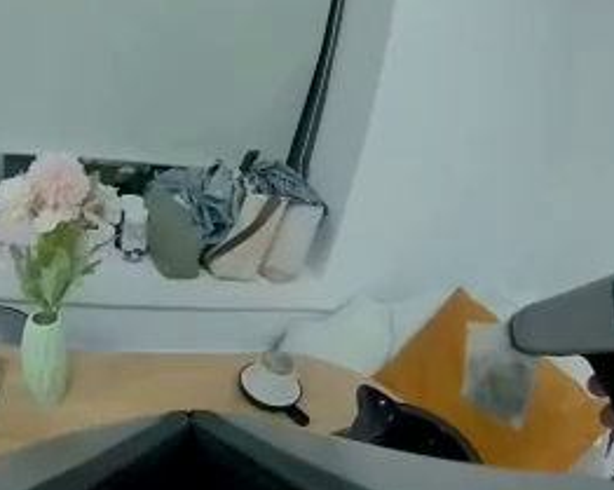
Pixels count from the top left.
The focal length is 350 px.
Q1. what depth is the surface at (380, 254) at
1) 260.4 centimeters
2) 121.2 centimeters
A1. 2)

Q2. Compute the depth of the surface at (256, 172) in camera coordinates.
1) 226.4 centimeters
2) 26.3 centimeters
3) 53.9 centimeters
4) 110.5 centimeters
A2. 4)

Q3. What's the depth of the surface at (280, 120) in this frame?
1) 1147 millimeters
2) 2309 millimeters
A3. 1)

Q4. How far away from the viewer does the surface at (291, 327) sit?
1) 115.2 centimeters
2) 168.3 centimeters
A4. 1)

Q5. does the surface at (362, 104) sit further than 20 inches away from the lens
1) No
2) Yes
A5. 2)

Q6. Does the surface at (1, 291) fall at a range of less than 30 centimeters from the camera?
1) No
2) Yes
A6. 1)

